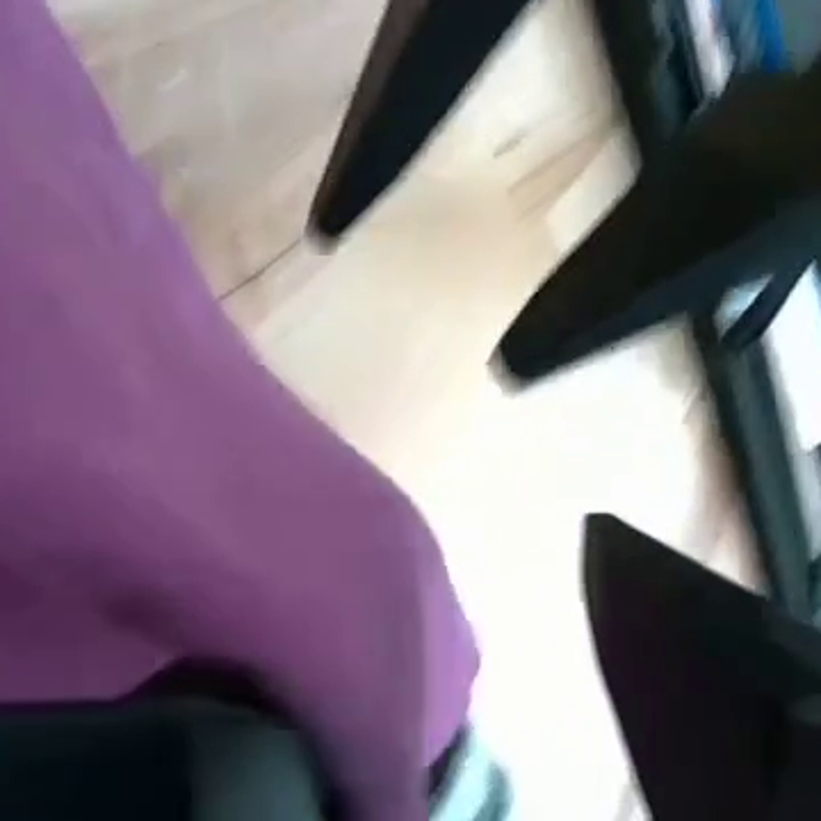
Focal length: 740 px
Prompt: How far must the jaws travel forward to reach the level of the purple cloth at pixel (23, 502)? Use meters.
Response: 0.013

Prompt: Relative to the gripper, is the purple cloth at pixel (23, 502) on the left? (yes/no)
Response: yes

